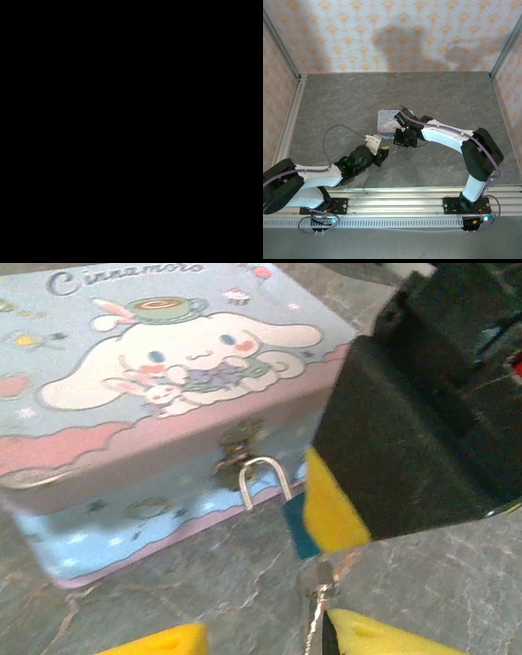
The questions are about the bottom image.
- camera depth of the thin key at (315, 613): 183mm.
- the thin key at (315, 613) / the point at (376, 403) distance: 111mm.
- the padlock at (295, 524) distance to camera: 161mm.
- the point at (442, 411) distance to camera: 104mm.
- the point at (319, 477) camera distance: 131mm.
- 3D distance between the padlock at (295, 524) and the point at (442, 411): 76mm.
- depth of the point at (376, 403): 111mm.
